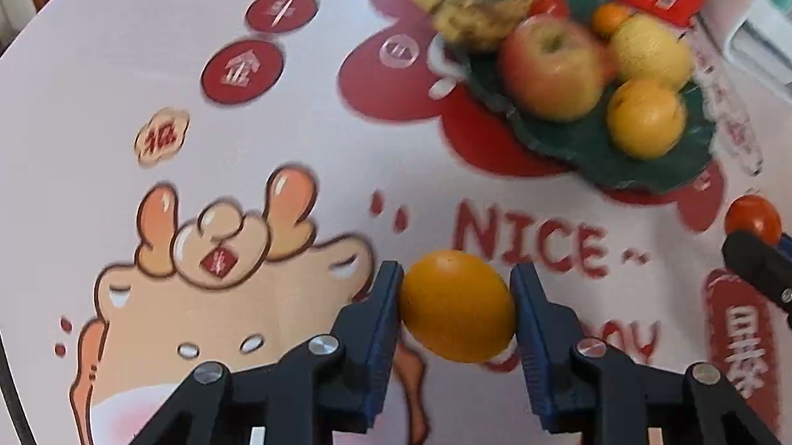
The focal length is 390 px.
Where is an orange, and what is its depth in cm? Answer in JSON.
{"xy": [458, 307], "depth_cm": 10.2}
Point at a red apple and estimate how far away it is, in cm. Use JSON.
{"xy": [553, 68], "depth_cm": 20.2}
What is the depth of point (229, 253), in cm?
15.9
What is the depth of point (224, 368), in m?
0.07
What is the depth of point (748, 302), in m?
0.22
